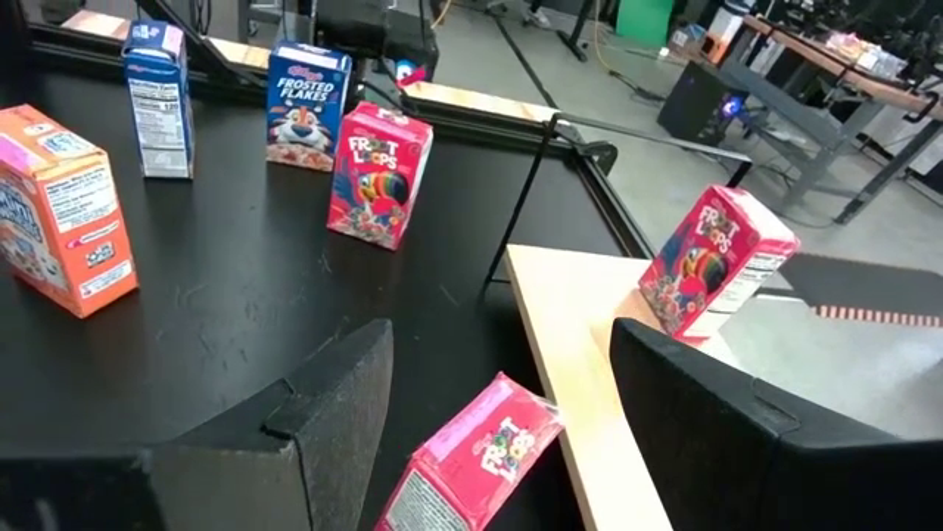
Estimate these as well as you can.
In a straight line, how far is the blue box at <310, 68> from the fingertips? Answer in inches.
About 17.6 inches.
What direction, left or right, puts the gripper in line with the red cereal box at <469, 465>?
Left.
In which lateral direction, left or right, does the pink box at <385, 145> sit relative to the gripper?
Left.
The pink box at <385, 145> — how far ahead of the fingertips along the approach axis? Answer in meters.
About 0.328 meters.
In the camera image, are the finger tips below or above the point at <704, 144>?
Below.
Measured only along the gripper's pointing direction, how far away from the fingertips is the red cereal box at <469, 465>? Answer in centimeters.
About 6.7 centimeters.
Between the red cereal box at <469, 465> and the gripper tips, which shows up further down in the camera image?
The red cereal box at <469, 465>.
